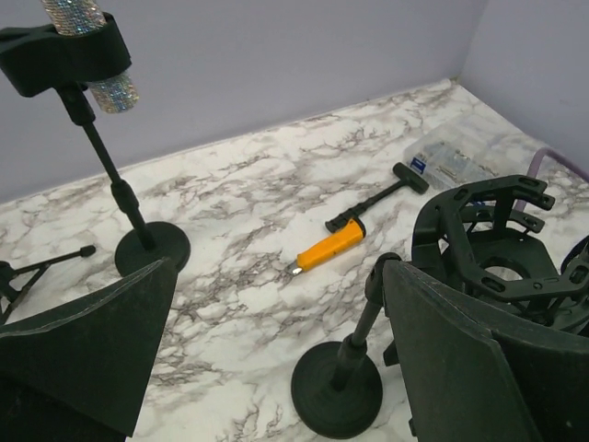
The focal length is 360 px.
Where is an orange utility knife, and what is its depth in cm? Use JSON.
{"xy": [352, 234], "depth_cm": 55.4}
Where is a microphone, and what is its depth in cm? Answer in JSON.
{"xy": [75, 17], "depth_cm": 28.9}
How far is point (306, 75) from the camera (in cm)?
71.1
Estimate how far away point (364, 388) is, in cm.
42.4
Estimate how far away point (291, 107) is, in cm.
74.7
